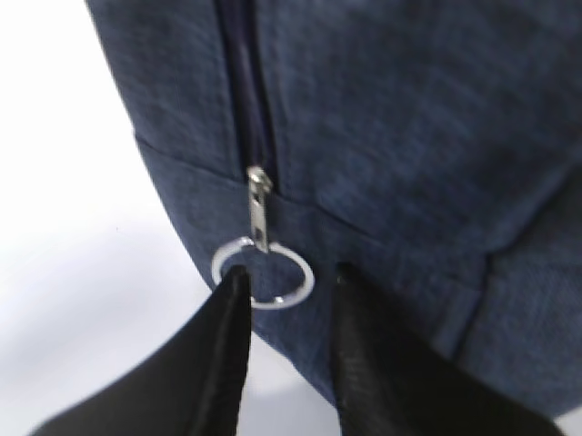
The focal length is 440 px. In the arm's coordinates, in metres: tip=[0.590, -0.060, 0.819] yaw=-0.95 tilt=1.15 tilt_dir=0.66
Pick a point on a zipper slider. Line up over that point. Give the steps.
Zipper slider: pixel (259, 182)
Going straight down, the gripper lands at: (293, 331)
Gap right in the image ≈ -0.005 m
Gap up in the image ≈ 0.014 m
Image right, in the arm's axes = (cos(yaw), sin(yaw)) = (cos(-0.95), sin(-0.95)) = (0.582, -0.813)
Image up, in the arm's axes = (-sin(yaw), cos(yaw)) = (0.813, 0.582)
Move = gap right * image right + gap up * image up = -0.005 * (0.582, -0.813) + 0.014 * (0.813, 0.582) = (0.008, 0.012) m
New position = tip + move = (0.590, -0.060) + (0.008, 0.012) = (0.598, -0.048) m
Length of the move = sqrt(0.008^2 + 0.012^2) = 0.014 m
Lined up to begin with (within 0.02 m)? 0.014 < 0.02, so yes
